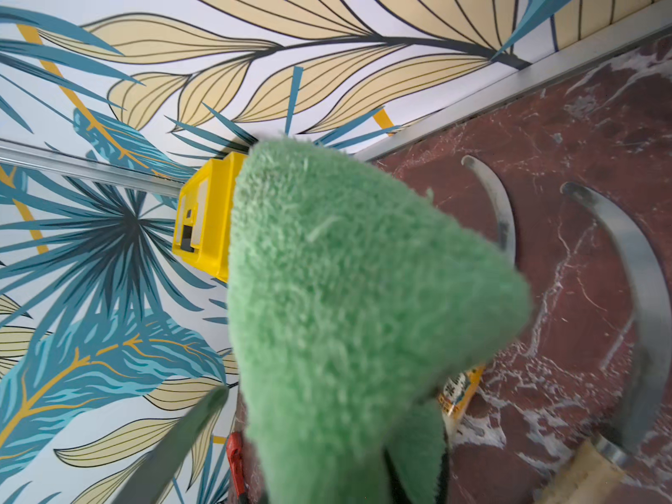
- Distance of the spot at pixel (601,216) from the lens (millimetres)?
- about 201 mm
- Find the real distance, not the image one, between the spot at pixel (212,210) and the orange label near (461,388). Answer in millimetres.
- about 362 mm
- Given the spot at pixel (499,435) and the spot at pixel (182,241), return the one farther from the camera.
- the spot at pixel (182,241)
- What's the spatial distance between the spot at pixel (182,241) and the spot at pixel (6,234) (millimetres)?
- about 322 mm
- Please estimate how far the spot at pixel (553,110) lies from the spot at pixel (466,100). Answer in millimetres.
- about 98 mm
- How far into the scene is the orange label near (461,388), counting from the camera (millimetres)?
- about 246 mm
